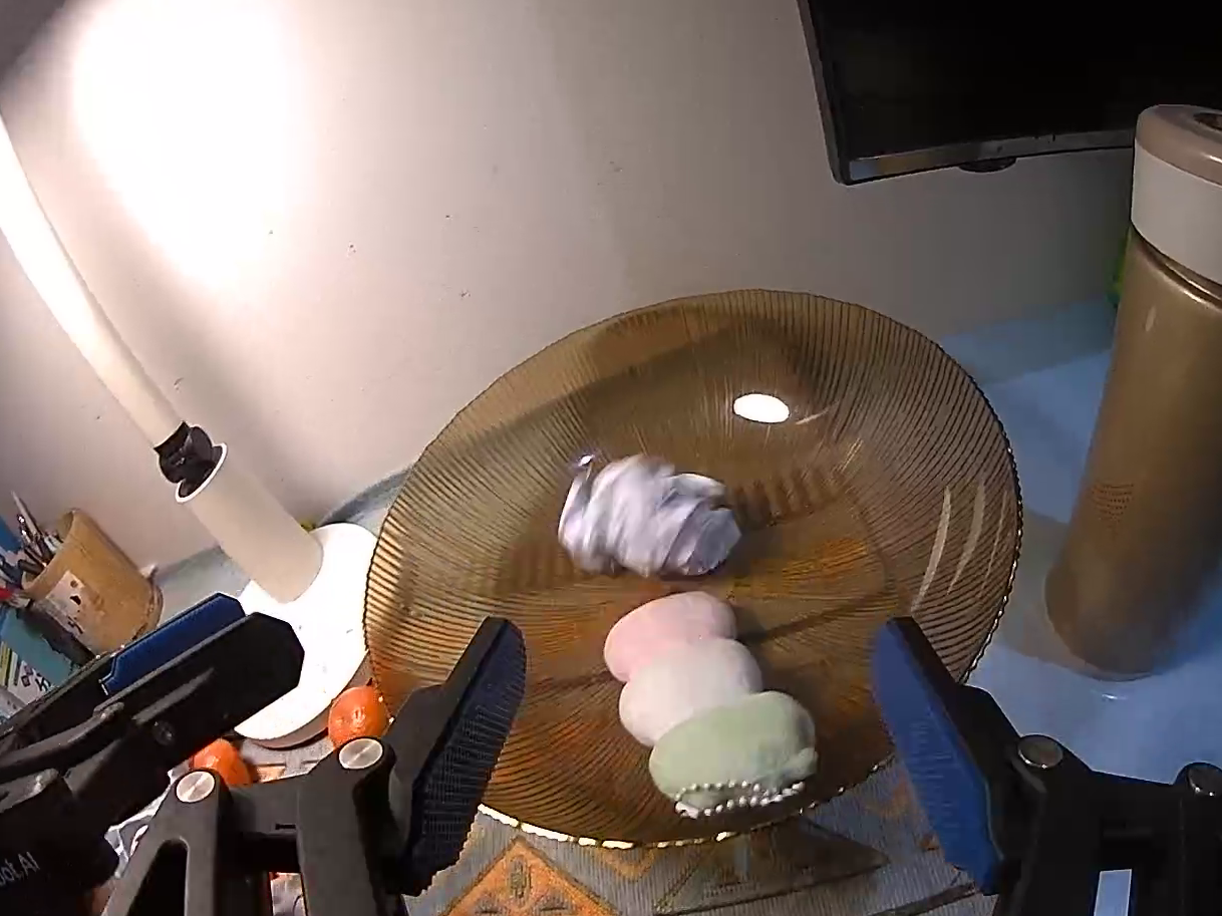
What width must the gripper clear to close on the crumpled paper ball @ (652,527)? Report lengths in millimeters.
About 52 mm
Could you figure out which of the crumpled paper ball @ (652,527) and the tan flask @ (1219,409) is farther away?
The crumpled paper ball
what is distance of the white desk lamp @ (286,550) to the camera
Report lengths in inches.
About 12.6 in
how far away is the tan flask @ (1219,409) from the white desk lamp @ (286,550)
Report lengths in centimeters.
About 43.9 cm
